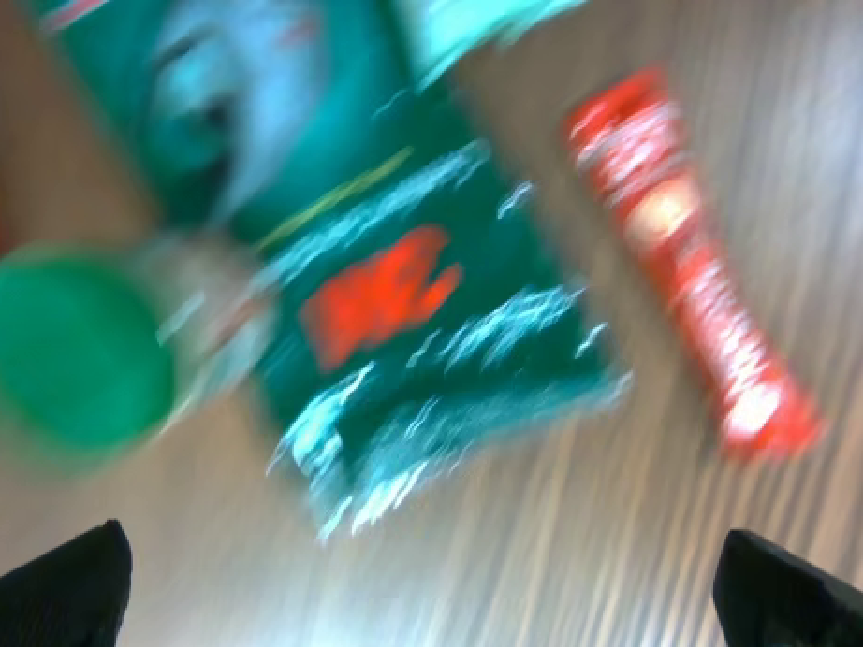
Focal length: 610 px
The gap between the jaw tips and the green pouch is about 0.158 meters.
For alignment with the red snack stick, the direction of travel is right.
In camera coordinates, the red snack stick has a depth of 0.238 meters.
